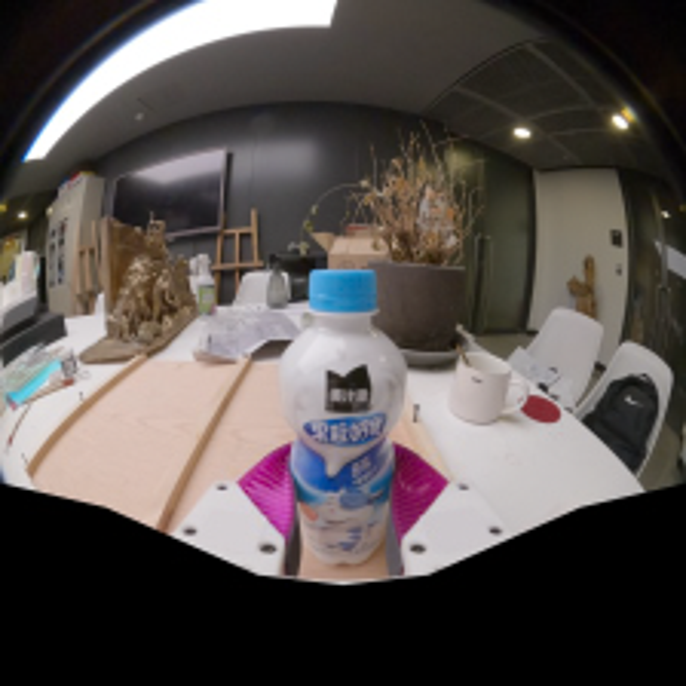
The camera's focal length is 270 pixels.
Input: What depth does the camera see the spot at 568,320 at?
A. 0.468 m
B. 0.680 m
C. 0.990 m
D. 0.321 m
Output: C
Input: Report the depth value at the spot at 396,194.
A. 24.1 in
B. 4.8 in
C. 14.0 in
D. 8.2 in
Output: A
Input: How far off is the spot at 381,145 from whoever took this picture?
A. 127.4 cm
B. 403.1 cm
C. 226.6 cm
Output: C
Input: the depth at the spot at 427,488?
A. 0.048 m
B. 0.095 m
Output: B
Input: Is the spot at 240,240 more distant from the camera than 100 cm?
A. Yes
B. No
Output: A
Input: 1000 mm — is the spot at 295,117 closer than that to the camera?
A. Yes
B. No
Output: B
